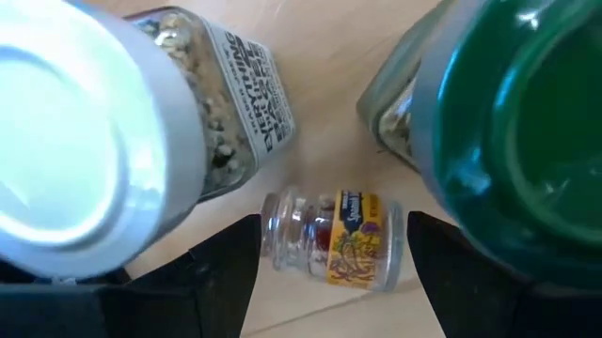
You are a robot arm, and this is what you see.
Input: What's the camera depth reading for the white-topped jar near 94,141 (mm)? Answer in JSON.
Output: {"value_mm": 41}
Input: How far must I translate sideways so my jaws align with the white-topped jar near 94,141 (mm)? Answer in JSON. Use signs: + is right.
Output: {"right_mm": -38}
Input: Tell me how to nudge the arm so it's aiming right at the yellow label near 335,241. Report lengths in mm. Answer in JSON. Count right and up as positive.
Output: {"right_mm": 1, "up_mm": -5}
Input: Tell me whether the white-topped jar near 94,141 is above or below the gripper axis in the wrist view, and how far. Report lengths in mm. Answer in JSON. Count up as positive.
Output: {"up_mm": 45}
